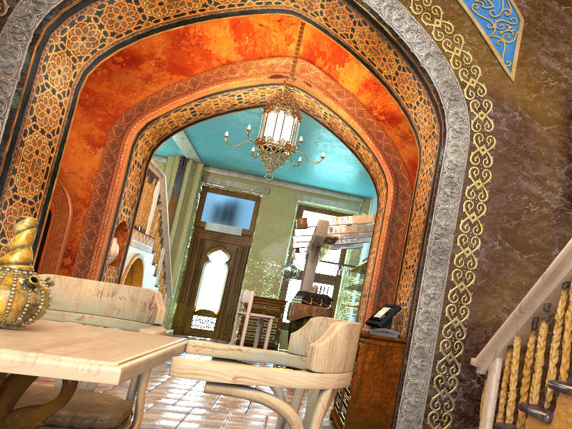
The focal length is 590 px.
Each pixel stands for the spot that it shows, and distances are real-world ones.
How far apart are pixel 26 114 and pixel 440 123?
3620mm

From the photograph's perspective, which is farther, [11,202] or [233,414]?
[233,414]

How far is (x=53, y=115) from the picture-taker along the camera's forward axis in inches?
252

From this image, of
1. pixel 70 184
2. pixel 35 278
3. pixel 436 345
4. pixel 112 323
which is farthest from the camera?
pixel 70 184

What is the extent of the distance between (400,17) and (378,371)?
3.38m

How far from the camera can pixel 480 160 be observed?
5.63m

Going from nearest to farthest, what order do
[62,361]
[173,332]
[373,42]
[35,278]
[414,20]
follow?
[62,361] → [35,278] → [414,20] → [373,42] → [173,332]

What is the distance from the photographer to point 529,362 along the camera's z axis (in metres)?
3.69

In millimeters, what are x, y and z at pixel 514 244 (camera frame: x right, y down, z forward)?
(2225, 281, 5519)

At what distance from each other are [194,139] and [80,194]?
5623 millimetres

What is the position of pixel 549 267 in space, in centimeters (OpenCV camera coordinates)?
(164, 33, 347)

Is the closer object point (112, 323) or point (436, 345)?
point (112, 323)

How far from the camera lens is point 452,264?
5492 millimetres

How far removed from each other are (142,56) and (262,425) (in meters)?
5.52

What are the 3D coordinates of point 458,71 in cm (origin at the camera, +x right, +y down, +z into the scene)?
(167, -145, 577)

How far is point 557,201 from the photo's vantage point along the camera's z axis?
5.58 metres

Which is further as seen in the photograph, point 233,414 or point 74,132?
point 74,132

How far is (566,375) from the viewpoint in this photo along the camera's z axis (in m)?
3.19

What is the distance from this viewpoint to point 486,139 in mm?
5664

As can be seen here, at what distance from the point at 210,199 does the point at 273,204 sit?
1.61 meters

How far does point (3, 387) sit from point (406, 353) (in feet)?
12.4

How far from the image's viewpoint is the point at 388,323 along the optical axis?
5.93 metres

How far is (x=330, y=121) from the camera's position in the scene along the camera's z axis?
9.67 meters
